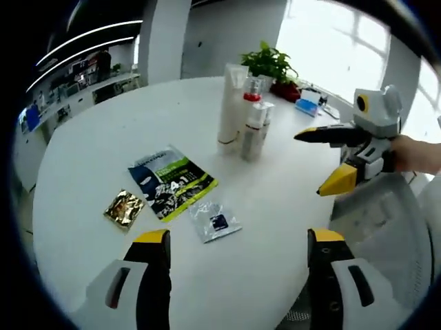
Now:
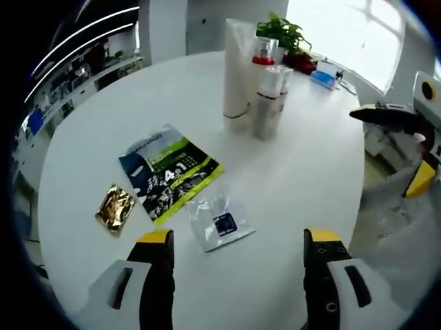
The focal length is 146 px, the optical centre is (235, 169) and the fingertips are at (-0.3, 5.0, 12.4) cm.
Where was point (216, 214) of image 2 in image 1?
[212, 215]
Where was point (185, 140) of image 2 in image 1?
[186, 159]
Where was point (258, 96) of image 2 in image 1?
[246, 127]
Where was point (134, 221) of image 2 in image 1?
[142, 219]
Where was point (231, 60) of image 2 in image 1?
[227, 96]
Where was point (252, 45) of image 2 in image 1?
[244, 85]
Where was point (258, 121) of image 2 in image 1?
[245, 146]
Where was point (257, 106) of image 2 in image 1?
[244, 135]
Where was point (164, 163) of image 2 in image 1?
[169, 176]
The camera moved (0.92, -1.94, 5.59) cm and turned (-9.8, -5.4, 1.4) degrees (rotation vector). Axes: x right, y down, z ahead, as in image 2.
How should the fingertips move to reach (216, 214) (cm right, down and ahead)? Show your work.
In image 1: (212, 215)
Lens distortion: small
Corrected for the turn = (212, 215) rotated by (9.8, 5.4, -1.4) degrees = (227, 189)
Disparity in y = 189 − 214 = -25 px
Pixels from centre = 189 − 169 = 20 px
Depth = (focal length × move down − pixels from centre × move ahead) / disparity = (146 × (-1.94) − 20 × 5.59) / (-25) = (-283.24 − 111.8) / (-25) = -395.04 / (-25) = 15.8 cm
Right of the camera ≈ -2.1 cm
Down from the camera ≈ 5.1 cm
From the fingertips = (right, down, depth) − fingertips = (-2.1, 5.1, 15.8) − (-0.3, 5.0, 12.4) = (-1.8, 0.1, 3.4) cm
Between the fingers? no
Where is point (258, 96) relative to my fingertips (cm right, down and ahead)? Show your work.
In image 1: (246, 127)
Lens distortion: small
Corrected for the turn = (246, 127) rotated by (9.8, 5.4, -1.4) degrees = (260, 97)
Disparity in x = 260 − 258 = 2 px, too small to triangulate
Estimated depth ≈ 18.6 cm
Right of the camera ≈ 3.3 cm
Down from the camera ≈ -10.3 cm
From the fingertips = (right, down, depth) − fingertips = (3.3, -10.3, 18.6) − (-0.3, 5.0, 12.4) = (3.6, -15.3, 6.2) cm
Between the fingers? no
